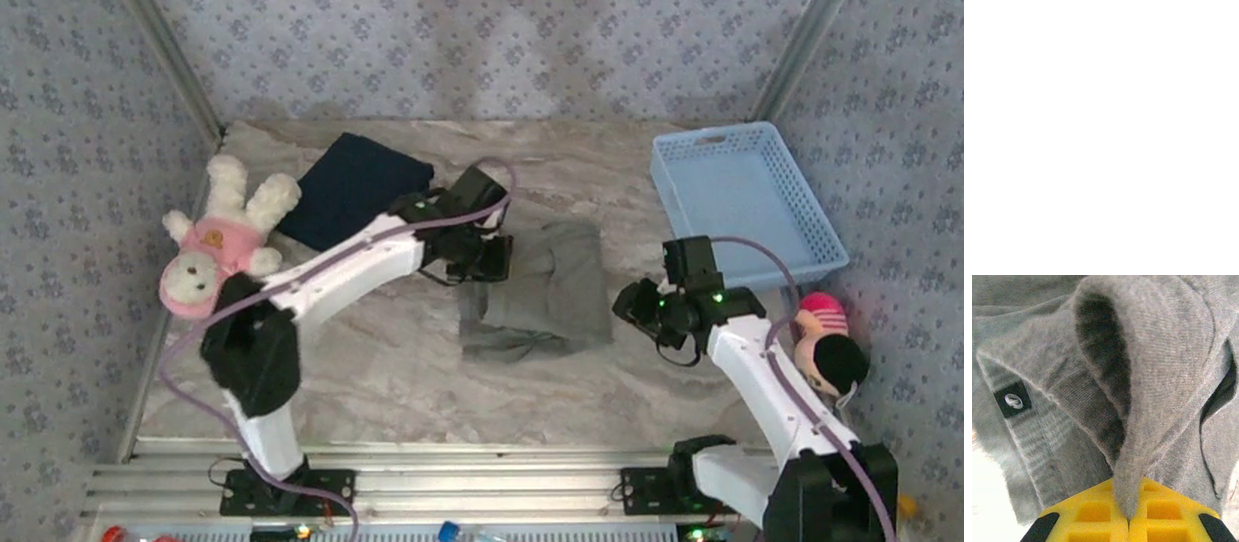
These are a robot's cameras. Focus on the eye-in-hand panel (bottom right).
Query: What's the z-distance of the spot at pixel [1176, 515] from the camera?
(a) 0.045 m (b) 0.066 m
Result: (b)
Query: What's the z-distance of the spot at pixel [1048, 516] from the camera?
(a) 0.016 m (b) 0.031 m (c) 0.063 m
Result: (c)
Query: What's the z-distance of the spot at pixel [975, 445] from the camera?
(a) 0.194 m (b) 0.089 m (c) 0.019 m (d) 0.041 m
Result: (a)
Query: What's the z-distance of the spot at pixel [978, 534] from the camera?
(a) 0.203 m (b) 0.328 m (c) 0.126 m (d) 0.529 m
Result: (a)
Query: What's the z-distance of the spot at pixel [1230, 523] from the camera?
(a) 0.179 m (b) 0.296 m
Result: (b)
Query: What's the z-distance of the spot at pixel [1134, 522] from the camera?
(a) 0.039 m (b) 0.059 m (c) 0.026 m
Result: (b)
